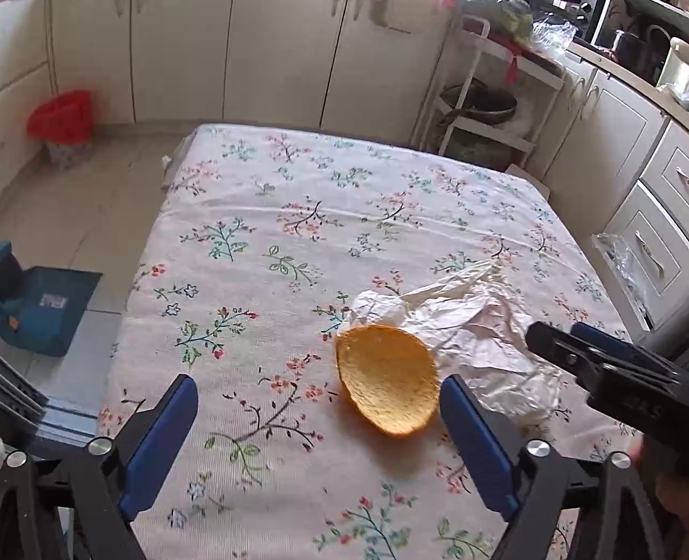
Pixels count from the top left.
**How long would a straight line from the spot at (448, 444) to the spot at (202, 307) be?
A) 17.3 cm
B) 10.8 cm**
A)

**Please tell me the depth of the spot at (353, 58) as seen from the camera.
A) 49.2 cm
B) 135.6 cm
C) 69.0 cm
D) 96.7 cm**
D)

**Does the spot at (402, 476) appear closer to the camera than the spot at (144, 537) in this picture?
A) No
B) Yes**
A)

